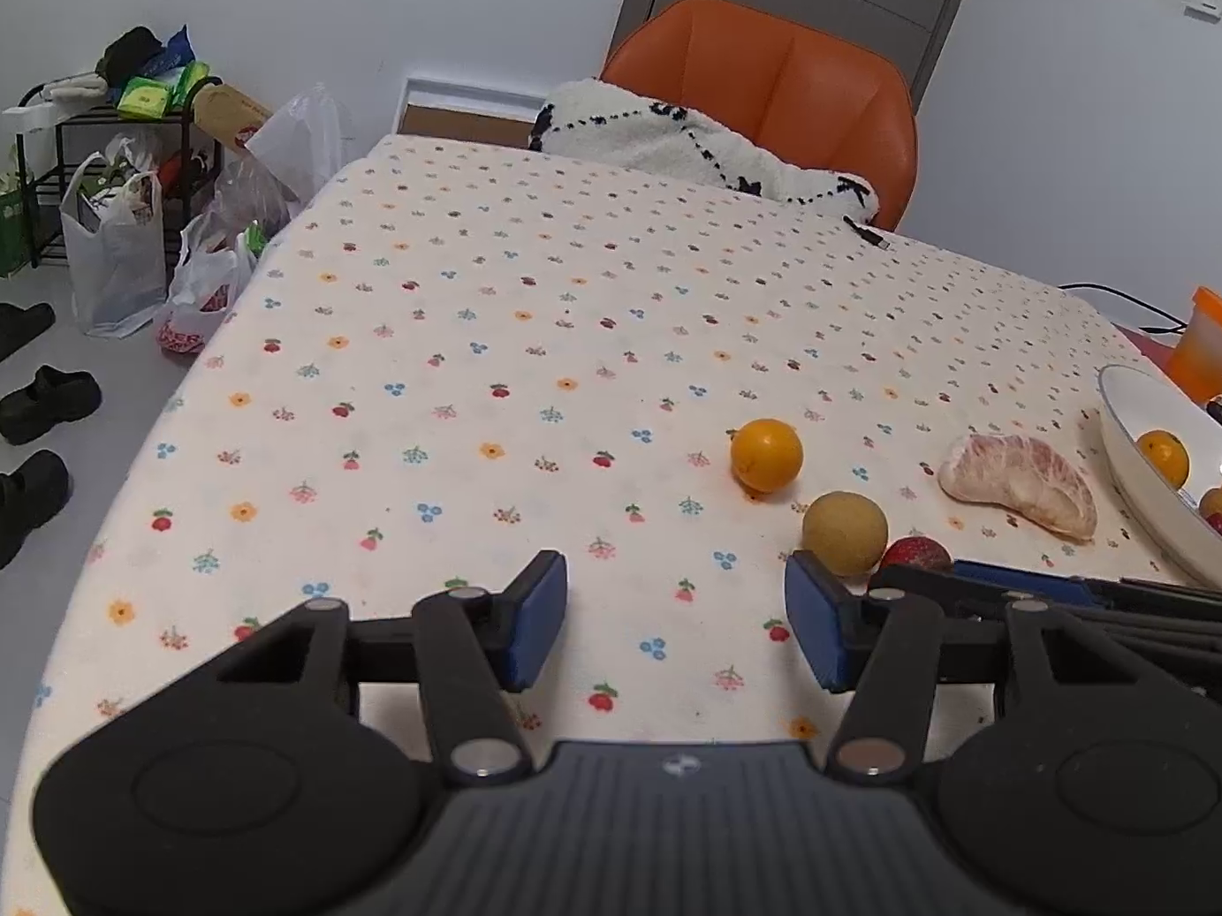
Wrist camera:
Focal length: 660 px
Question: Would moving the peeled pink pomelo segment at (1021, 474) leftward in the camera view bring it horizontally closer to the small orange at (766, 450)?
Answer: yes

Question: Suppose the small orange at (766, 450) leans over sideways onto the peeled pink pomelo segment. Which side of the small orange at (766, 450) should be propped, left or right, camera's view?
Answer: right

